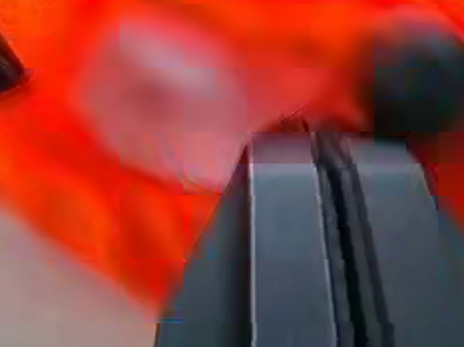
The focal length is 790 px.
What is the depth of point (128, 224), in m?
0.144
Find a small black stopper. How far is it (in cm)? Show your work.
Pixel: (427, 74)
Edge pixels: (424, 20), (424, 138)
Size in pixels = 138 − 20 = 118 px
Physical size ≈ 1.4 cm
Depth = focal length × physical size / size in pixels = 790 × 1.4 / 118 = 9.4 cm
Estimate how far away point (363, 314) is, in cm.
6.4
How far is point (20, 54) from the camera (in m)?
0.142
